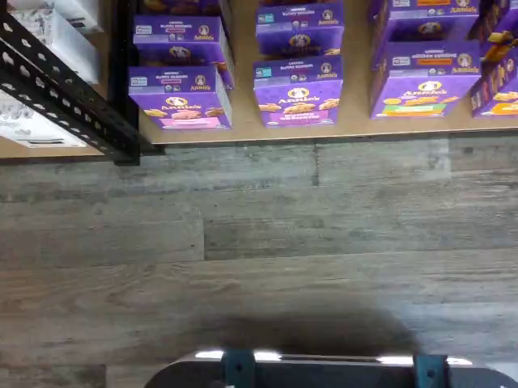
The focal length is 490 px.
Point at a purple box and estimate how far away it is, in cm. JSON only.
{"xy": [297, 90], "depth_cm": 77.4}
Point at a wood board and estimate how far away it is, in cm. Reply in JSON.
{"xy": [354, 123], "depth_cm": 94.0}
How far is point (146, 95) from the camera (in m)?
0.770
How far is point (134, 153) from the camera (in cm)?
100.4
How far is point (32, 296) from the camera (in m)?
1.006
